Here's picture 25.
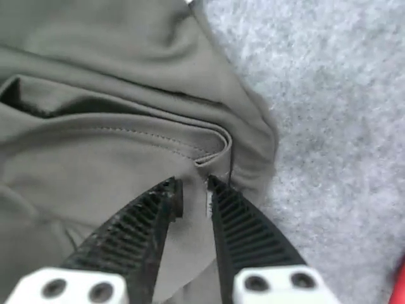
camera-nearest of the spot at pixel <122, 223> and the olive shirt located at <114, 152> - The spot at pixel <122, 223>.
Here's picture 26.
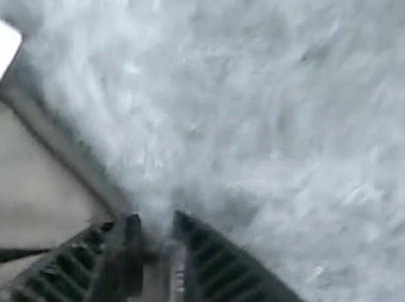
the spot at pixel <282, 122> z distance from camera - 5.1 inches.
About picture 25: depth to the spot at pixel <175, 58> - 4.2 inches.
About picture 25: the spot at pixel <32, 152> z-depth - 5.1 inches.
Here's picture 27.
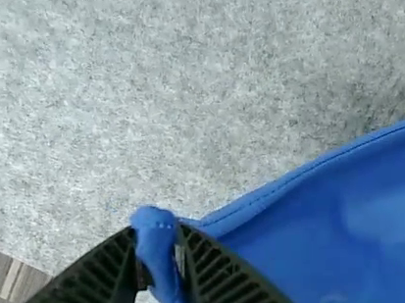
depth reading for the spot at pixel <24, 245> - 11.2 inches.
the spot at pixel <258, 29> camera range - 9.2 inches.
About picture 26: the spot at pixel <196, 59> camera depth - 4.8 inches.
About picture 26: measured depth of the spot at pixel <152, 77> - 4.9 inches.
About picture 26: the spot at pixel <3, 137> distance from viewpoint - 5.0 inches.
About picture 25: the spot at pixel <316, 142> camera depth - 5.0 inches.
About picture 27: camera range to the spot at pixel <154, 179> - 10.3 inches.
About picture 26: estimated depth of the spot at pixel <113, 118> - 5.1 inches.
